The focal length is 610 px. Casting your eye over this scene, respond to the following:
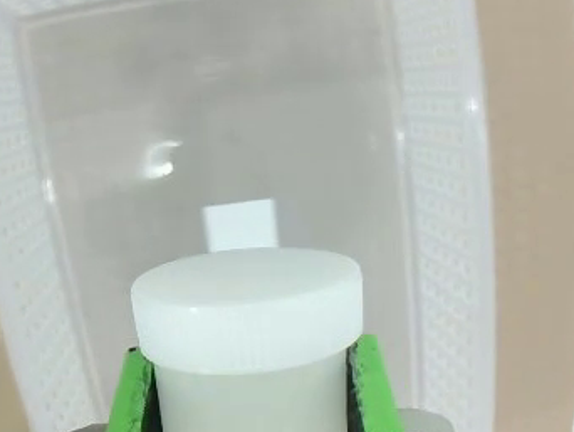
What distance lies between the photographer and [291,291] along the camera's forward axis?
0.415ft

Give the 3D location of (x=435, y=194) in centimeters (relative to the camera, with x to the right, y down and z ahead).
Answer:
(7.3, -1.1, 29.6)

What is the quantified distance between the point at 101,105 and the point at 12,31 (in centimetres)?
6.1

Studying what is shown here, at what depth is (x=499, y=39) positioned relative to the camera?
1.038 ft

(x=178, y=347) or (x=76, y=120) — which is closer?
(x=178, y=347)

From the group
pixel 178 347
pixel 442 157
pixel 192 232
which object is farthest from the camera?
pixel 192 232

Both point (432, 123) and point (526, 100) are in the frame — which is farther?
point (526, 100)

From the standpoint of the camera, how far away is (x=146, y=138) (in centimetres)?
29.9

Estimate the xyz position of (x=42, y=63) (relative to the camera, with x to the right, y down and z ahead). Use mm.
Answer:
(-121, -78, 283)

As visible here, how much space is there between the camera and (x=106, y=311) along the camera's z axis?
314 mm

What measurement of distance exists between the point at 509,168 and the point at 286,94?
0.134 m

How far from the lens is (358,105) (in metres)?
0.312

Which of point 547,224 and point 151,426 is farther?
point 547,224

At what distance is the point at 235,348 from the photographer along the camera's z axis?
12.1cm

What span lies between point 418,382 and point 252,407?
246mm

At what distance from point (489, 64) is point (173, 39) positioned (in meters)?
0.170

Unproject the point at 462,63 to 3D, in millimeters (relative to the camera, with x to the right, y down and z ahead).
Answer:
(73, -63, 241)

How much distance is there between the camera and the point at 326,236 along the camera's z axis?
0.324 meters

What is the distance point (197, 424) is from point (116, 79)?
0.210 meters

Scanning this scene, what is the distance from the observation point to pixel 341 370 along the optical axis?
13.5cm

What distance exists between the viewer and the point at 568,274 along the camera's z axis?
353 mm

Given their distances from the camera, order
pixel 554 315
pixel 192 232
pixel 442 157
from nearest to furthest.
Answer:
pixel 442 157
pixel 192 232
pixel 554 315

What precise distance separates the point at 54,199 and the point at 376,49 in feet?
0.600
